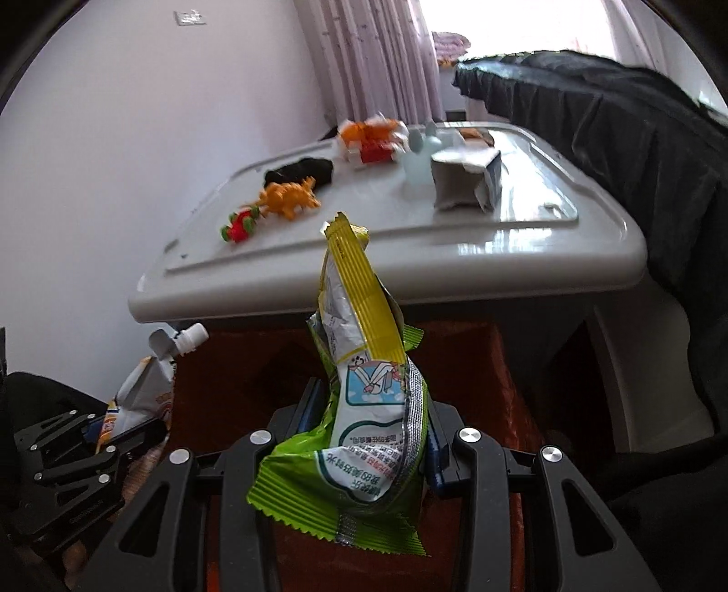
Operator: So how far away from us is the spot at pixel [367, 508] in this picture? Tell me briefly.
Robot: The z-distance from the camera to the spot at pixel [367, 508] is 6.4 centimetres.
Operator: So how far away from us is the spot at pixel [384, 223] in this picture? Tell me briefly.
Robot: The z-distance from the camera to the spot at pixel [384, 223] is 25.1 centimetres.
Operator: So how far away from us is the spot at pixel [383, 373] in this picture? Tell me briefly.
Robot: The z-distance from the camera to the spot at pixel [383, 373] is 9.0 centimetres.
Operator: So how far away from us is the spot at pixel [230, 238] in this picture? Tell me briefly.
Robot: The z-distance from the camera to the spot at pixel [230, 238] is 29.5 centimetres.
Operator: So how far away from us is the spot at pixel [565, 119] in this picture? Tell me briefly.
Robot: The z-distance from the camera to the spot at pixel [565, 119] is 29.1 centimetres.
